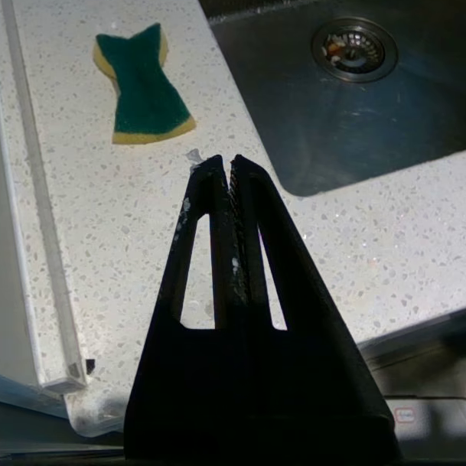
**Question:** How does the sponge compare with the round drain in distance from the camera? Answer closer or farther.
**Answer:** Closer

**Question:** Given a 3 inches finger opening, is the round drain too wide? Answer yes or no.
**Answer:** Yes

**Question:** In this photo, with respect to the round drain, does the sponge appear left or right?
**Answer:** Left

